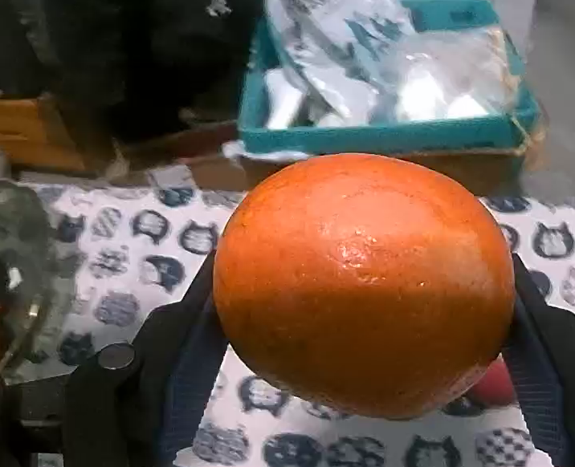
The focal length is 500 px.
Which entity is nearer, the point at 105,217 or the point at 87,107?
the point at 105,217

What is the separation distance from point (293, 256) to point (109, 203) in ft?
1.40

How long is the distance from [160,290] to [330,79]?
33.6cm

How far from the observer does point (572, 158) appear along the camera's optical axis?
0.92 m

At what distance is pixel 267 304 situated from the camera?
87 millimetres

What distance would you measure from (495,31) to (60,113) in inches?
31.97

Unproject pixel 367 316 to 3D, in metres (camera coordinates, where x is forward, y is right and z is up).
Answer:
(0.081, 0.013, -0.014)

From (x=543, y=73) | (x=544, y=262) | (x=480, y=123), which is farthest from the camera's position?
(x=543, y=73)

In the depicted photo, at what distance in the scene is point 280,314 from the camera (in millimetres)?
86

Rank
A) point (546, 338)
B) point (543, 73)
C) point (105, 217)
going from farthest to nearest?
point (543, 73) > point (105, 217) > point (546, 338)

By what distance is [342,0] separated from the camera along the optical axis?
0.59m

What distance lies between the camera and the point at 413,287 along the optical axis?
8.0 centimetres

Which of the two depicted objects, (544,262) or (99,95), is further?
(99,95)

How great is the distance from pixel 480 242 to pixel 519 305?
0.02m

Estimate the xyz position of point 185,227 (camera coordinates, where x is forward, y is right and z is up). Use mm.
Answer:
(450, -94, 4)

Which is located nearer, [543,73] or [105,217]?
[105,217]

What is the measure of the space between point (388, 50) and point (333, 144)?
13.5 centimetres

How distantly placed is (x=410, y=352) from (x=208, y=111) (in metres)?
0.93

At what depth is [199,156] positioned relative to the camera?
0.84 meters

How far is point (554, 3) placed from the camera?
4.276 feet

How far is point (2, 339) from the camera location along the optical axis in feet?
1.35

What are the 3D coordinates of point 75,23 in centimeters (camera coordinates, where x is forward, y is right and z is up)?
(58.1, -29.4, 26.4)

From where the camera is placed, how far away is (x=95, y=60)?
0.63 m
